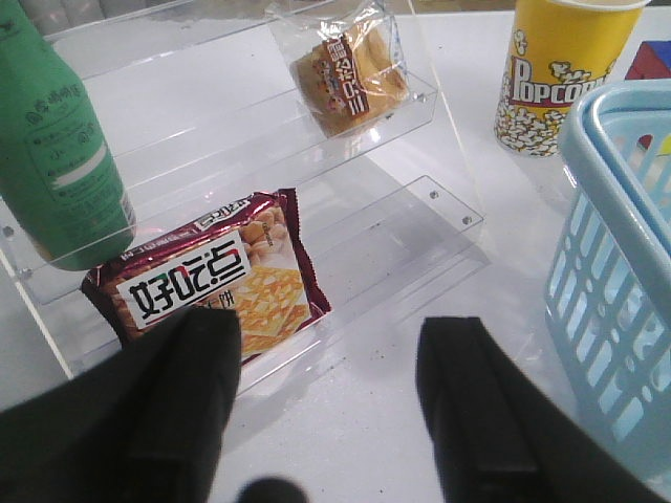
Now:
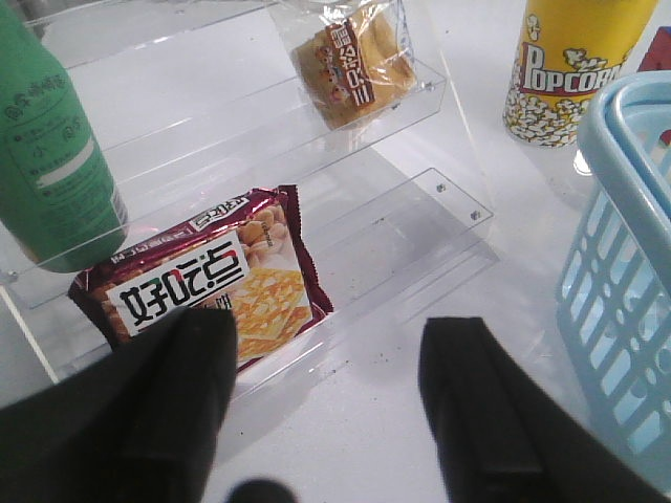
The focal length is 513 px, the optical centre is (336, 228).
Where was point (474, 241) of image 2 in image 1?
[466, 245]
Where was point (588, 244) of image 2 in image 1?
[572, 244]
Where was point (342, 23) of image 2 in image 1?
[338, 38]
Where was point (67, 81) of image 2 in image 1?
[83, 90]
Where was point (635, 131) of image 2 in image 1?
[613, 137]
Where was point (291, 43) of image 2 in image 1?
[291, 57]
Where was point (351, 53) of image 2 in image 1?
[347, 66]
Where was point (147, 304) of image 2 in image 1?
[154, 298]
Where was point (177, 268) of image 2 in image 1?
[183, 265]
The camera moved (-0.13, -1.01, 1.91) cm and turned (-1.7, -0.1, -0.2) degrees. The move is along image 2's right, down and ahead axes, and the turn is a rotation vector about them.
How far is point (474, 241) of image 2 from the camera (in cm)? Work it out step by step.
Match in image 1: (466, 245)
Lens distortion: small
With the camera's turn undone = (466, 245) rotated by (1.7, 0.1, 0.2) degrees = (467, 230)
Disparity in y = 230 − 241 = -11 px
Pixels from centre = 230 − 228 = 2 px
Depth = (focal length × move down − pixels from centre × move ahead) / disparity = (513 × (-1.01) − 2 × 1.91) / (-11) = (-518.13 − 3.82) / (-11) = -521.95 / (-11) = 47.5 cm
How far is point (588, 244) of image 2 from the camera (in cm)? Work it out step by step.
Match in image 1: (572, 244)
Lens distortion: small
With the camera's turn undone = (572, 244) rotated by (1.7, 0.1, 0.2) degrees = (573, 230)
Disparity in x = 573 − 588 = -15 px
Pixels from centre = 573 − 336 = 237 px
Depth = (focal length × move right − pixels from centre × move ahead) / disparity = (513 × (-0.13) − 237 × 1.91) / (-15) = (-66.69 − 452.67) / (-15) = -519.36 / (-15) = 34.6 cm
